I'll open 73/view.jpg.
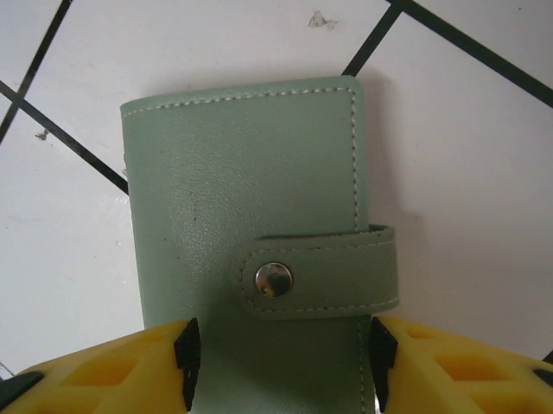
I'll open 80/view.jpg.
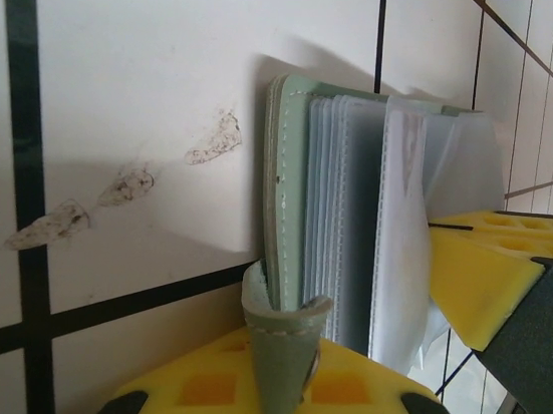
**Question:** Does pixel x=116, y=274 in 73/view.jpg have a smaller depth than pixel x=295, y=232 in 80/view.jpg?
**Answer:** no

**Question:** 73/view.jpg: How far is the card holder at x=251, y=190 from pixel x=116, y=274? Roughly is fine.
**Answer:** 72 millimetres

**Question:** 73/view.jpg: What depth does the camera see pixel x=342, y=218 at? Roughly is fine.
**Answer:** 89 millimetres

